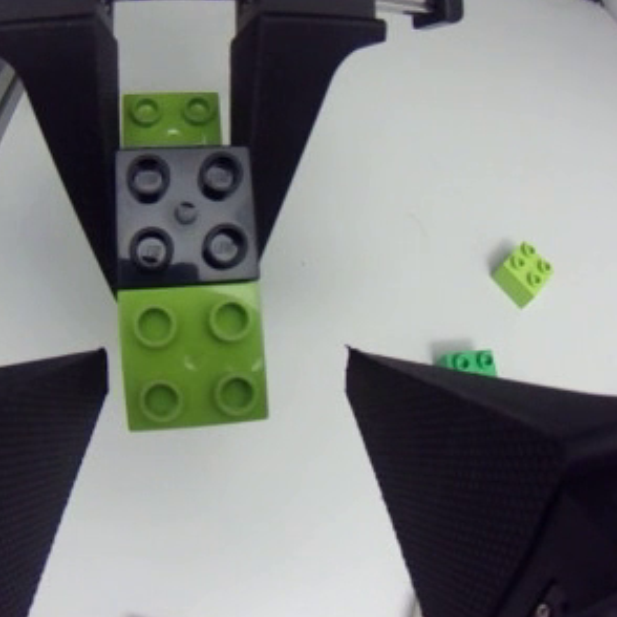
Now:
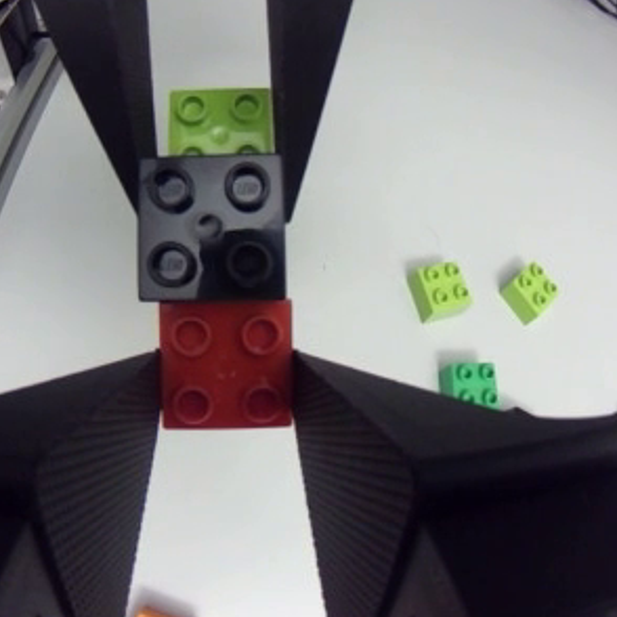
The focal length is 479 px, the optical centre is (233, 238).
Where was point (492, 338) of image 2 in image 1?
[487, 324]
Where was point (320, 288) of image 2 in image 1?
[299, 285]
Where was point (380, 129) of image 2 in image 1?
[352, 119]
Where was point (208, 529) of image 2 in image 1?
[196, 549]
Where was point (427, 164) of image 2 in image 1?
[403, 151]
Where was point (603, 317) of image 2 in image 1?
[602, 294]
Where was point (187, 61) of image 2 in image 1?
[150, 68]
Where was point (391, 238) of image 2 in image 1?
[371, 228]
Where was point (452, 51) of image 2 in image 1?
[421, 39]
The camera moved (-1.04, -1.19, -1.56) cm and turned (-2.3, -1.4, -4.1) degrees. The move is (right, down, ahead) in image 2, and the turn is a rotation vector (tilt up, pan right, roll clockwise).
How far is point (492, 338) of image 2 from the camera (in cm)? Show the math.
In image 1: (487, 324)
Lens distortion: too large to triangulate
Estimated depth ≈ 28.2 cm
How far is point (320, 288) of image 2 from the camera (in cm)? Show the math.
In image 1: (299, 285)
Lens distortion: small
With the camera's turn undone = (299, 285) rotated by (2.3, 1.4, 4.1) degrees = (308, 271)
Parallax in y = 271 − 288 = -17 px
Pixels from centre = 271 − 238 = 33 px
Depth = (focal length × move down − pixels from centre × move ahead) ÷ parallax = (479 × (-1.19) − 33 × (-1.56)) ÷ (-17) = (-570.01 − (-51.48)) ÷ (-17) = -518.53 ÷ (-17) = 30.5 cm
